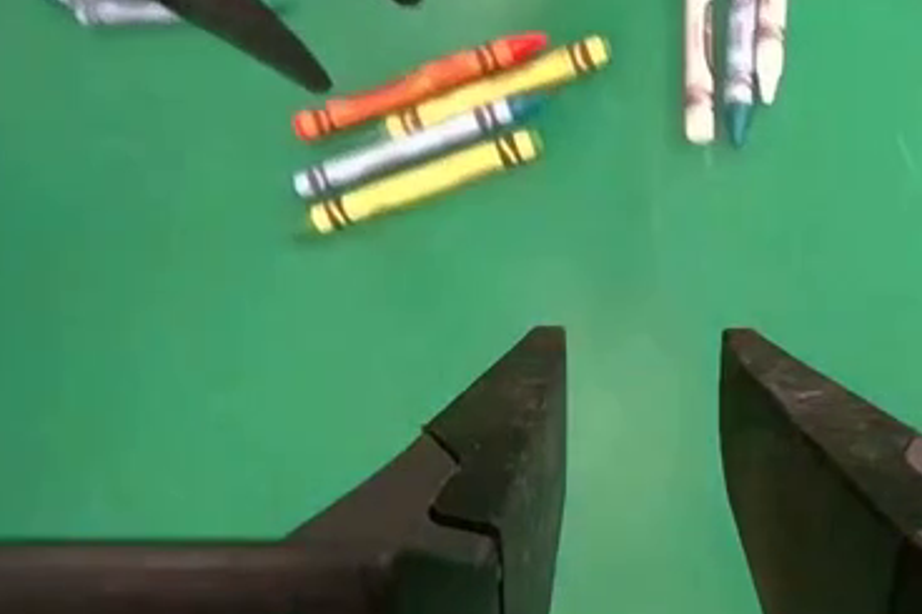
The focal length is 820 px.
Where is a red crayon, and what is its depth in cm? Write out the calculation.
Pixel: (467, 66)
Edge pixels: (297, 130), (545, 36)
Span in the image = √((545 − 297)² + (130 − 36)²) = 265 px
Real span ≈ 9.2 cm
Depth = focal length × real span / span in the image = 820 × 9.2 / 265 = 28.5 cm
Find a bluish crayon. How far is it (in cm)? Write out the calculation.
Pixel: (382, 156)
Edge pixels: (297, 188), (544, 98)
Span in the image = √((544 − 297)² + (188 − 98)²) = 263 px
Real span ≈ 8.9 cm
Depth = focal length × real span / span in the image = 820 × 8.9 / 263 = 27.7 cm
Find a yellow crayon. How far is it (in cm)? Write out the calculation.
Pixel: (504, 151)
Edge pixels: (310, 222), (539, 140)
Span in the image = √((539 − 310)² + (222 − 140)²) = 243 px
Real span ≈ 8.1 cm
Depth = focal length × real span / span in the image = 820 × 8.1 / 243 = 27.3 cm
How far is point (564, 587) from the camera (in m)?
0.226
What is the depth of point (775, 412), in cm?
8.3
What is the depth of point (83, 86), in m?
0.317
